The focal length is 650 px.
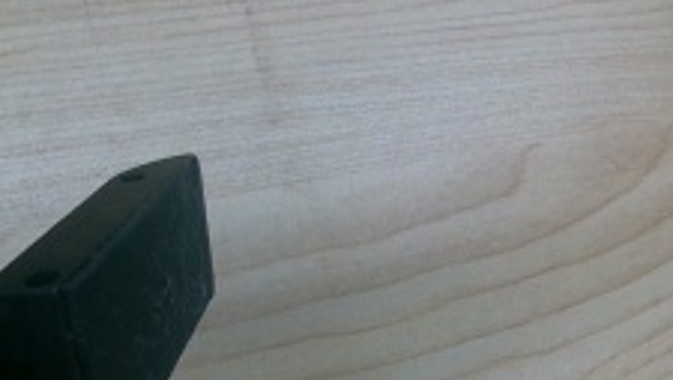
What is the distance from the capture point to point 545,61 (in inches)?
7.77

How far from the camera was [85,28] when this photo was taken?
0.176 meters

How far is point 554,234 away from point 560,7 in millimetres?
79

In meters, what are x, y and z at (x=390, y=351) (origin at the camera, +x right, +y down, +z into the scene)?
(0.013, 0.040, 0.158)

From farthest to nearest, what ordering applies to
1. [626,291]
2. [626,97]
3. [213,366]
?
1. [626,97]
2. [626,291]
3. [213,366]

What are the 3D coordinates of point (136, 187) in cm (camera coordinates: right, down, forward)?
(-2.8, 0.0, 9.5)

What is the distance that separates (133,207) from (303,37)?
109 millimetres

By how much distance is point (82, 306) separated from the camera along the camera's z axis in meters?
0.073

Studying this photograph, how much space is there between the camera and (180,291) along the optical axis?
0.325 ft

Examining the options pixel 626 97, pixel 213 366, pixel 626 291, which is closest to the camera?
pixel 213 366

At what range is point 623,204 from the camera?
0.603ft

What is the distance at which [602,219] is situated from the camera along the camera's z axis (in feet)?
0.593

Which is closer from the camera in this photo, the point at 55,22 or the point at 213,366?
the point at 213,366

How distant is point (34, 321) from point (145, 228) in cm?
1.9

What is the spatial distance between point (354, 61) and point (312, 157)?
0.107 feet

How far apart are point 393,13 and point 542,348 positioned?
0.105 m

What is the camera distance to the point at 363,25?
191 millimetres

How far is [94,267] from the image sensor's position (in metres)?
0.076

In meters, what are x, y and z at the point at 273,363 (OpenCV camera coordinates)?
(-0.014, 0.040, 0.153)

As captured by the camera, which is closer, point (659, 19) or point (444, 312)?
point (444, 312)

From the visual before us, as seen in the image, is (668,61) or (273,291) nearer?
(273,291)

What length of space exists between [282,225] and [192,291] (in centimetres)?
6.3

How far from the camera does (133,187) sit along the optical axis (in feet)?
0.312
